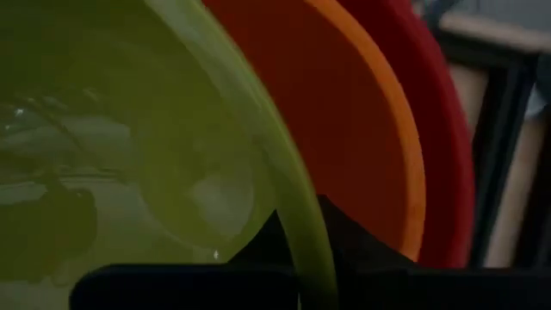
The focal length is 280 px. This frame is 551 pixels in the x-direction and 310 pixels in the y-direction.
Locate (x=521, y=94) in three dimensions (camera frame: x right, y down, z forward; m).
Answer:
(0.178, -0.045, 0.203)

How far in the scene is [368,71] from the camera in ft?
0.430

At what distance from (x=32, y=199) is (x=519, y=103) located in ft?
1.011

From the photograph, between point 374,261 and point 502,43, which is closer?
point 374,261

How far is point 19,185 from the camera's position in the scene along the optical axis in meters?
0.135

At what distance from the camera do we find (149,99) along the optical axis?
4.97 inches

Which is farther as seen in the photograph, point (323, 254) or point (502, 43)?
point (502, 43)

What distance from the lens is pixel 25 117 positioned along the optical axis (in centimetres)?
13.2

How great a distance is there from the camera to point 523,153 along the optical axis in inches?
8.46

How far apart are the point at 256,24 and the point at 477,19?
177mm

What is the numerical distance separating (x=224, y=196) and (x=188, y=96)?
0.156ft

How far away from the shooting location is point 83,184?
140mm

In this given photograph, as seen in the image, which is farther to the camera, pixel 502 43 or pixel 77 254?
pixel 502 43

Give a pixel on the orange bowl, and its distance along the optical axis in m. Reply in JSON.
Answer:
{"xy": [362, 129], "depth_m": 0.140}

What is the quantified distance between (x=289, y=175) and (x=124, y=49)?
0.097m

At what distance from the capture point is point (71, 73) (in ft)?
0.414

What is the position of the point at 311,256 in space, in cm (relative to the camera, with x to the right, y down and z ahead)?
(0.8, 2.3, 6.5)

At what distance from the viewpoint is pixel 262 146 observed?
0.207 feet
